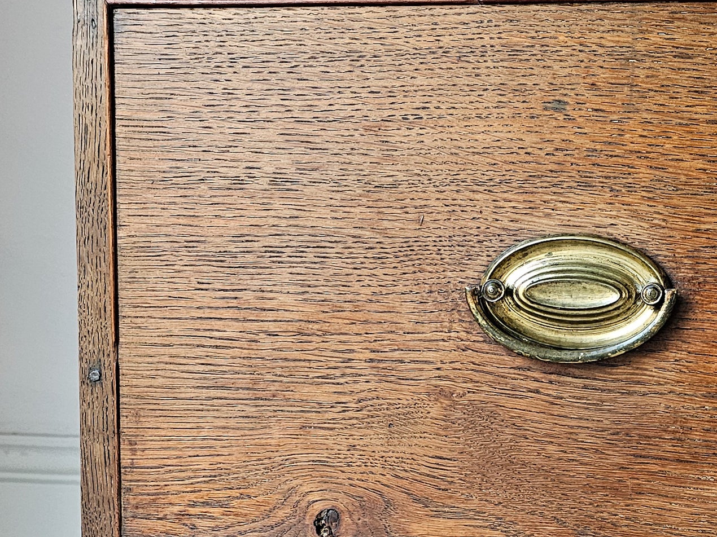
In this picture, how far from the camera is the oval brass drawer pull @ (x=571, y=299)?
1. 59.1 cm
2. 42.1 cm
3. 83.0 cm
3
